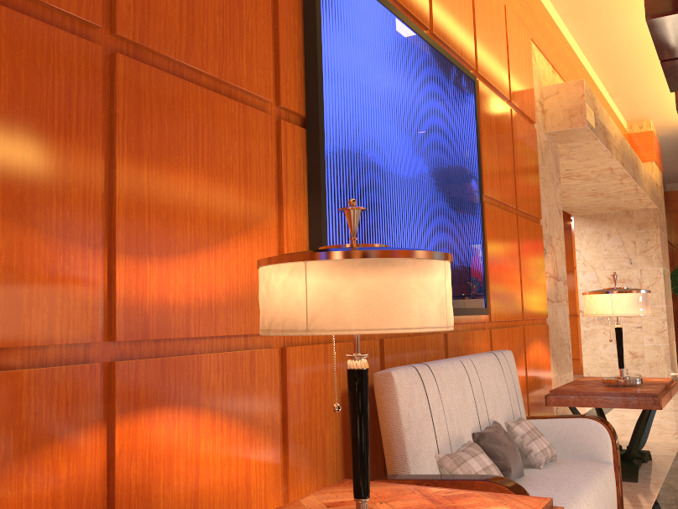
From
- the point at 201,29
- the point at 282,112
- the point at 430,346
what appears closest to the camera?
the point at 201,29

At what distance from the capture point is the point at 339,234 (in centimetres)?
284

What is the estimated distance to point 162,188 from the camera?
6.70ft

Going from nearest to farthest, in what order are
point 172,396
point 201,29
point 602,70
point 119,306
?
point 119,306
point 172,396
point 201,29
point 602,70

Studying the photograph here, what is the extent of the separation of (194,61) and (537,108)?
482 cm

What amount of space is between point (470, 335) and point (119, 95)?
9.37 feet

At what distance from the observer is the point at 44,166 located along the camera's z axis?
169cm

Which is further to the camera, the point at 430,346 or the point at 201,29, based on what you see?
the point at 430,346

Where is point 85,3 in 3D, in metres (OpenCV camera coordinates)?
(-0.64, -0.63, 1.83)

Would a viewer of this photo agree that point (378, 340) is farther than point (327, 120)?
Yes

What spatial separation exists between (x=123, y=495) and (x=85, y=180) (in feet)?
2.57

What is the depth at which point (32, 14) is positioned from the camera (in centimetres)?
171

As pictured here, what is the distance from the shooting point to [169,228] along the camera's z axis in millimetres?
2056

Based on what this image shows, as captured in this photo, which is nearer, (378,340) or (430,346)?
(378,340)

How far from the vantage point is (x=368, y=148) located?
313cm

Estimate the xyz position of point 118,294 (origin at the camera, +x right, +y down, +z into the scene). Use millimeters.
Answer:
(-558, 101, 1871)

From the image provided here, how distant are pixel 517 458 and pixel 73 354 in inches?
87.3

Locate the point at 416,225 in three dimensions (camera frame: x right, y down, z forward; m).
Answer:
(0.37, -0.14, 3.54)

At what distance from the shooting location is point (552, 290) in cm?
646

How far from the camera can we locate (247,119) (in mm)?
2431

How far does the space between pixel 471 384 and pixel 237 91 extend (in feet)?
5.73

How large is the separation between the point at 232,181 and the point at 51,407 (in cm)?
94

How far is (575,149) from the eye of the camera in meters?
7.41
